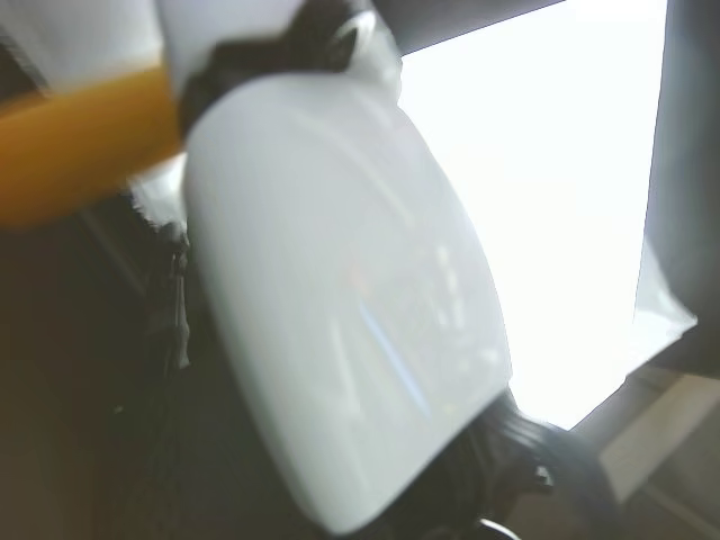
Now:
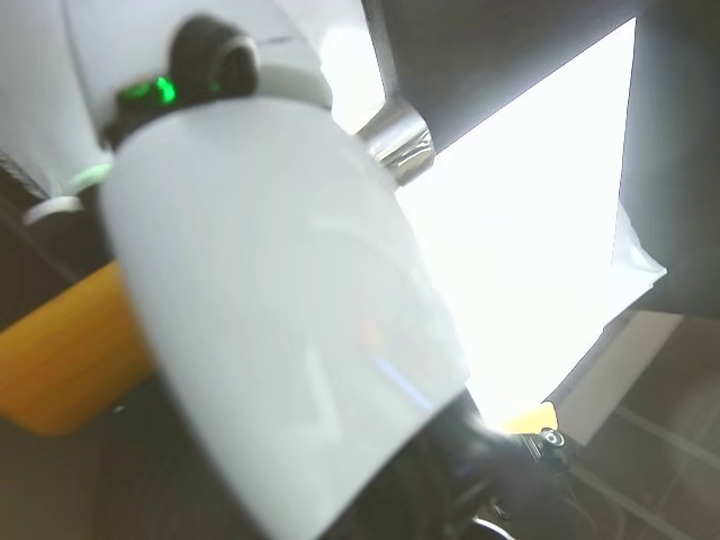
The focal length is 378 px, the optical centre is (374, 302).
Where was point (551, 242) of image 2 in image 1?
[567, 268]
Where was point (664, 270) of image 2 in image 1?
[694, 319]
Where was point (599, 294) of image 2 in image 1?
[619, 336]
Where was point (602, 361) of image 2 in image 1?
[629, 429]
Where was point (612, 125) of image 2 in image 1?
[638, 156]
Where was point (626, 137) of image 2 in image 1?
[654, 173]
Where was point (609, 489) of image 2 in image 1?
out of view
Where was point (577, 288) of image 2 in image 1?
[594, 324]
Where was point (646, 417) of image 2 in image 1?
[677, 501]
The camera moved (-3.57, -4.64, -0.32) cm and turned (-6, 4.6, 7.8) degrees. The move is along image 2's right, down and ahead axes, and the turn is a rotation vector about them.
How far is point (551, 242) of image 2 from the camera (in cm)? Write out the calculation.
In image 1: (567, 268)
Lens distortion: small
With the camera's turn undone = (567, 268) rotated by (6, -4.6, -7.8) degrees = (524, 206)
Disparity in y = 206 - 242 = -36 px
Pixels from centre = 206 - 302 = -96 px
Depth = (focal length * move down - pixels from centre * move ahead) / disparity = (378 * (-4.64) - (-96) * (-0.32)) / (-36) = (-1753.92 - 30.72) / (-36) = -1784.64 / (-36) = 49.6 cm
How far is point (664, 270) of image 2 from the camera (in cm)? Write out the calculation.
In image 1: (694, 319)
Lens distortion: too large to triangulate
Estimated depth ~ 65.7 cm
